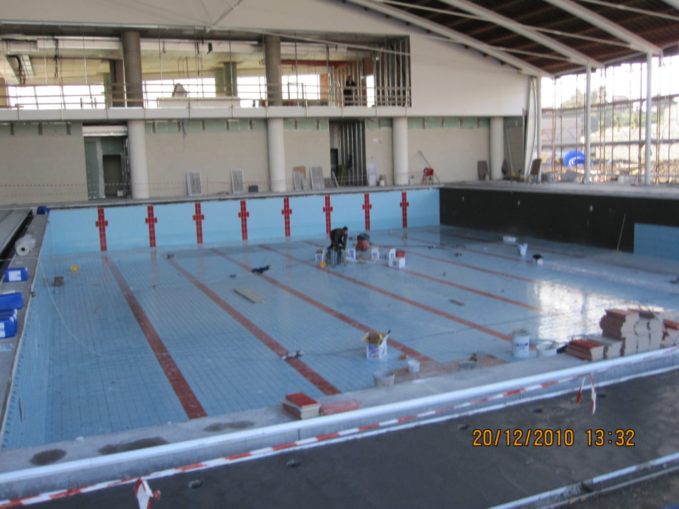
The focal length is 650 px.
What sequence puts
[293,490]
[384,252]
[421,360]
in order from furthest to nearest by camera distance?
[384,252], [421,360], [293,490]

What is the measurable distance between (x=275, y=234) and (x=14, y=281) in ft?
38.7

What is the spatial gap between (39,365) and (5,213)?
988cm

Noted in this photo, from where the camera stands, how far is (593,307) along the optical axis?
8.71 meters

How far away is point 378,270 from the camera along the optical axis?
1202 centimetres

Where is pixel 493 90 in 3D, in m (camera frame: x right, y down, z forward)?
(5.15, -5.50, 21.89)

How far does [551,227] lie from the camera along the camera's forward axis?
1528cm

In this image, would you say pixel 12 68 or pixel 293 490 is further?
pixel 12 68

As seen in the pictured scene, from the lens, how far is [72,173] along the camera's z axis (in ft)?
60.3

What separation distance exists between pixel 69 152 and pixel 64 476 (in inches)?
674

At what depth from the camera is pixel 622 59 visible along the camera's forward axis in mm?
18359

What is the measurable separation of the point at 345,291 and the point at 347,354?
10.7ft

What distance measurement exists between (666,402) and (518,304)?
17.6 ft

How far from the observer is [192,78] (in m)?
24.6

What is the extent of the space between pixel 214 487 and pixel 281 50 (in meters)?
20.5

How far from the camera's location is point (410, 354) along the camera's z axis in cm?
692

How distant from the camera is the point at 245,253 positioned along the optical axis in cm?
1475

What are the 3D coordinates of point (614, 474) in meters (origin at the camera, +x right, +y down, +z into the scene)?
(1.24, 0.99, 2.94)

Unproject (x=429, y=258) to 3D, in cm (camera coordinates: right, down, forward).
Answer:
(183, 7, 1331)

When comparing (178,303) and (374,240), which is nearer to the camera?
(178,303)

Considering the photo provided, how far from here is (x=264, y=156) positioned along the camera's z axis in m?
20.3

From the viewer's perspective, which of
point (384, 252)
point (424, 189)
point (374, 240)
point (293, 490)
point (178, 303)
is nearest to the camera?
point (293, 490)

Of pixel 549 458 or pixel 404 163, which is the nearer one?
pixel 549 458
